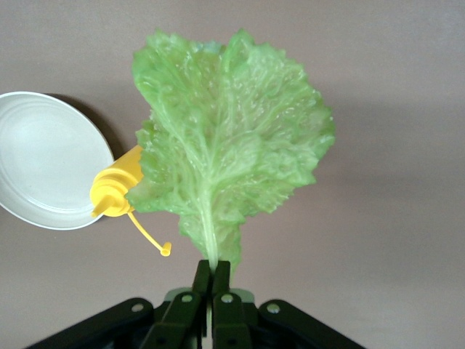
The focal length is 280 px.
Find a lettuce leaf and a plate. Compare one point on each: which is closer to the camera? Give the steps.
Lettuce leaf: at (237, 132), depth ≈ 14.0 cm
Plate: at (54, 152), depth ≈ 38.7 cm
Compare the depths: 14.0 < 38.7
Closer to the camera: lettuce leaf
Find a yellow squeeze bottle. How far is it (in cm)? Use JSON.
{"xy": [113, 181], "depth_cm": 24.2}
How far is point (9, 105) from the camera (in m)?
0.36
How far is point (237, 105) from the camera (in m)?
0.14
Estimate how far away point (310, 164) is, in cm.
14.7
